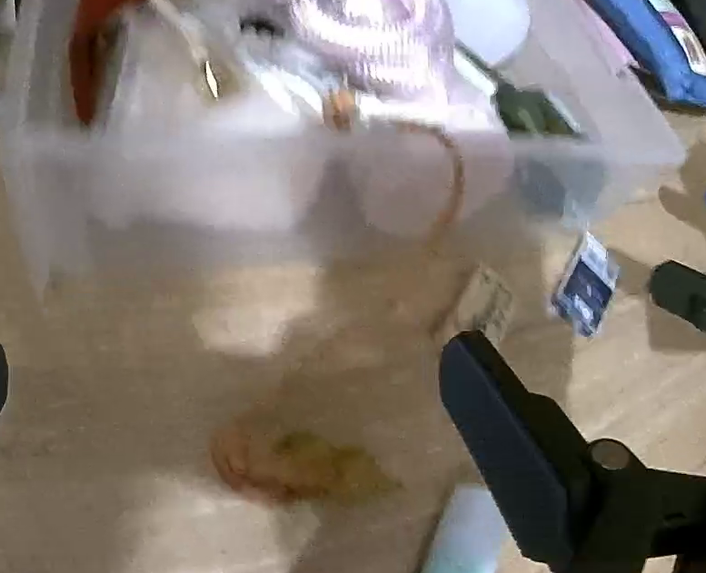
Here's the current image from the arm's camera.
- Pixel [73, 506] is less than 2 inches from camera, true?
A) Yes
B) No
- B
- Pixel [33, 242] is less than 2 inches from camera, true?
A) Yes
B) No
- B
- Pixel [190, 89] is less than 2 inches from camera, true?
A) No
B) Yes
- A
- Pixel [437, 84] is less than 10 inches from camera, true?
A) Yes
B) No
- A
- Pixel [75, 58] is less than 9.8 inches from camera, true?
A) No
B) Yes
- B
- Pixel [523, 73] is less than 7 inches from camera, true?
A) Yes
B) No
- B
